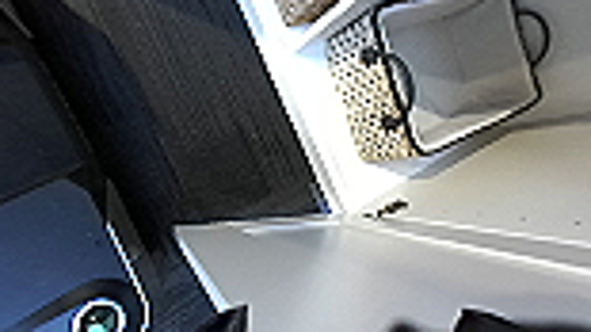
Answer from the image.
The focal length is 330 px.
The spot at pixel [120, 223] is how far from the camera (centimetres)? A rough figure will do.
45 cm

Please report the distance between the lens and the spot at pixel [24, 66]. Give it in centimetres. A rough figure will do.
43 cm

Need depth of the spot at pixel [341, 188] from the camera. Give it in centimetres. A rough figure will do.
76 cm

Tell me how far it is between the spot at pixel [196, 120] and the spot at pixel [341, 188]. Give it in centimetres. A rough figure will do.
35 cm

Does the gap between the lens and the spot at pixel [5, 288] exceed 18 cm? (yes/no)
yes

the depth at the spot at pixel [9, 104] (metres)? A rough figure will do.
0.41 m

